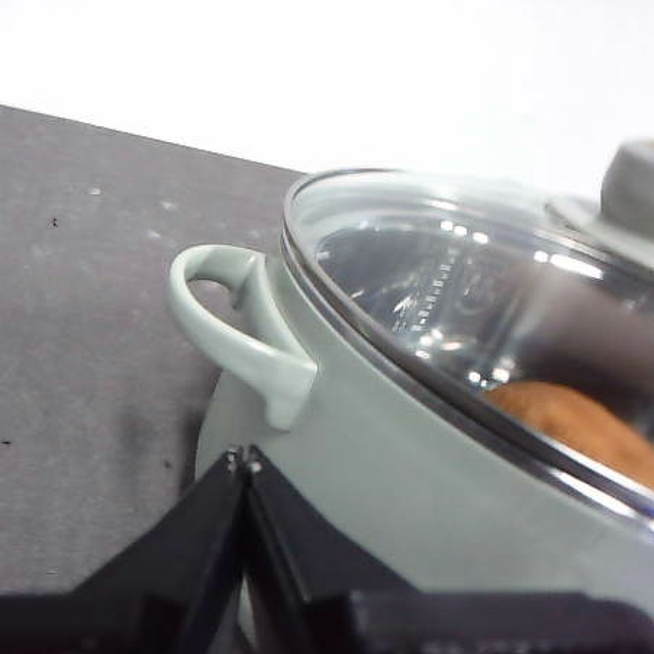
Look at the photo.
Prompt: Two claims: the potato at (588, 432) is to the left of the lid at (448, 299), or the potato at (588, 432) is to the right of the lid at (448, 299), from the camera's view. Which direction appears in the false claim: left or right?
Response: left

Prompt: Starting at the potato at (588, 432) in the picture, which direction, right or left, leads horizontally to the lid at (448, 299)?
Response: left

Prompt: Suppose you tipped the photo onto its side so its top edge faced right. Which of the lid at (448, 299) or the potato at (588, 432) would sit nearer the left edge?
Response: the potato

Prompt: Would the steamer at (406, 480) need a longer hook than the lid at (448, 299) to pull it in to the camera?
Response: no

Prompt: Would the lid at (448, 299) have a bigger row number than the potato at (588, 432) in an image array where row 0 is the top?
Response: no

